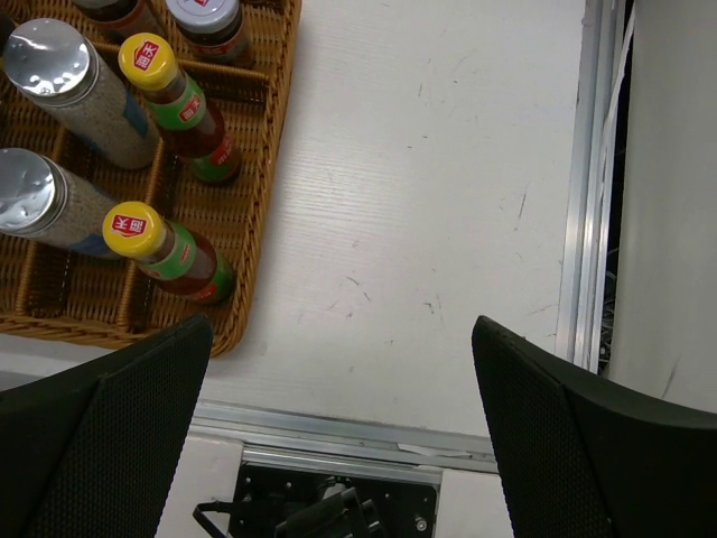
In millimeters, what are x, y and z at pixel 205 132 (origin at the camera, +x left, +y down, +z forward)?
(122, -114, 348)

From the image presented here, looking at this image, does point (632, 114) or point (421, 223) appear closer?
point (421, 223)

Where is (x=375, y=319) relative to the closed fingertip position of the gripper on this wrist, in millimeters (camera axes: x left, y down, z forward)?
(-24, 30, 313)

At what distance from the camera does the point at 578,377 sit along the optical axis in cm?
9.3

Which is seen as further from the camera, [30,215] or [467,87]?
[467,87]

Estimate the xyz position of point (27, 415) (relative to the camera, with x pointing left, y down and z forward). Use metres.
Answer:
(0.052, 0.022, 0.068)

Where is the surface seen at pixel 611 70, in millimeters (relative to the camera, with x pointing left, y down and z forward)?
(-304, -248, 523)

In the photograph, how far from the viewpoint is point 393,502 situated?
0.440 m

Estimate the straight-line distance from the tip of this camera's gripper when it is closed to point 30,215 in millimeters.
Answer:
262

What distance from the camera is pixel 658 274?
1.488 ft

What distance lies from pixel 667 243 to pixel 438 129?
0.267m

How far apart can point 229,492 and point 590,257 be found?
1.512 ft

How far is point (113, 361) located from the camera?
100 millimetres

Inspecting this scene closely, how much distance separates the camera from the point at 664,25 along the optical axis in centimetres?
49.7

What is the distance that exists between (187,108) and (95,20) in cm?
18.3

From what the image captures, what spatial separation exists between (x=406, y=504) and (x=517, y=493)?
37.9 centimetres

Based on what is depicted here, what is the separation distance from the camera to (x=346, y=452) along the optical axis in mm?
448

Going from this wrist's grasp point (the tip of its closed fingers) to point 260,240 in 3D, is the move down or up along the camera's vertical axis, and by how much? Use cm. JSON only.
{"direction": "up", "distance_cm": 4.9}

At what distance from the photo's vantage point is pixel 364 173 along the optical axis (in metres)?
0.478

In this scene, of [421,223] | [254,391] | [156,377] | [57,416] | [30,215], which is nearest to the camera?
[57,416]

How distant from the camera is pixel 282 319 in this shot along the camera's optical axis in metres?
0.454

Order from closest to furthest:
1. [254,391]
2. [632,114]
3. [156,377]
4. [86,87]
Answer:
[156,377], [86,87], [254,391], [632,114]

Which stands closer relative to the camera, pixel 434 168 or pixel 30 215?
pixel 30 215

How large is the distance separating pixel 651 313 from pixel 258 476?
43.6 cm

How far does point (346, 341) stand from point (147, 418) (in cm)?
35.6

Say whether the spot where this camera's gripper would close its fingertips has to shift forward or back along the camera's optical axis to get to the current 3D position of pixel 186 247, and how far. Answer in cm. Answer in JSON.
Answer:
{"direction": "forward", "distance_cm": 15.5}

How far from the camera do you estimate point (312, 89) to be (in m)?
0.482
